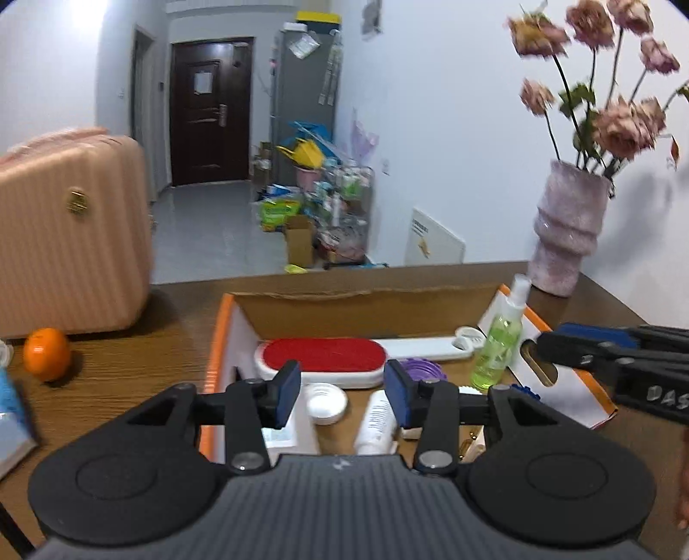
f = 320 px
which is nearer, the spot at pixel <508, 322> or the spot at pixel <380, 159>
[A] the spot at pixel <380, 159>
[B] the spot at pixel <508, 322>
B

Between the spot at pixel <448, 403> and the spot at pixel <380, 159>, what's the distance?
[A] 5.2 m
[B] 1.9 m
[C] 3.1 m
B

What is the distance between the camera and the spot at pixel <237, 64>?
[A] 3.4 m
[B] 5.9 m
A

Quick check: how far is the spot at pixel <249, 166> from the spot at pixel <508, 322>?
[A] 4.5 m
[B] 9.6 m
A

